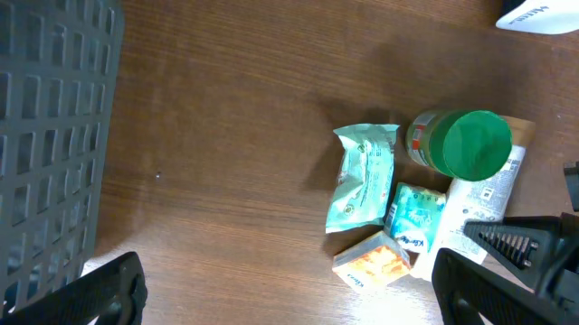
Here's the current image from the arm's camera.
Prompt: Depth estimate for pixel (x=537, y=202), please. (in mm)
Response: 369 millimetres

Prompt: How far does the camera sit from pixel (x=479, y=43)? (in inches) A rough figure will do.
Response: 13 inches

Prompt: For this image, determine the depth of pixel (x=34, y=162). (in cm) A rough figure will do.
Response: 21 centimetres

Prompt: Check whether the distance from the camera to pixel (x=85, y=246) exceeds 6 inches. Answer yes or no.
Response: yes

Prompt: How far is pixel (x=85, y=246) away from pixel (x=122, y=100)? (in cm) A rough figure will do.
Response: 17 centimetres

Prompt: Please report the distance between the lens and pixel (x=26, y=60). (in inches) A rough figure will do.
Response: 7 inches

